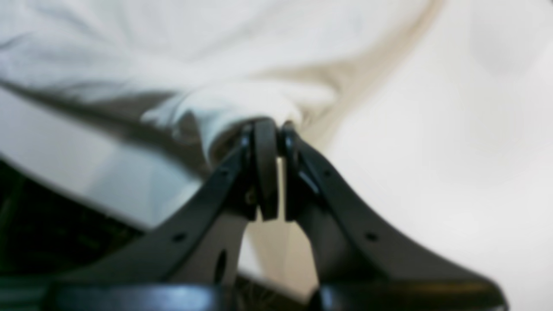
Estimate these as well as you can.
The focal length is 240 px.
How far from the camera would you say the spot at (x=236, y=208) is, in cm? About 8.4 cm.
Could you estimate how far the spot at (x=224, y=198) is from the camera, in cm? The spot at (x=224, y=198) sits about 7.3 cm away.
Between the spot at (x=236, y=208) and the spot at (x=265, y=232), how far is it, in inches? The distance is about 3.9 in.
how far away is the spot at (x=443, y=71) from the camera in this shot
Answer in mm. Approximately 221 mm.
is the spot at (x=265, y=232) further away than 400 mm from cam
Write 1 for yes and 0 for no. 0
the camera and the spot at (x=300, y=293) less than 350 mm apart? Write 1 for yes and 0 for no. 1
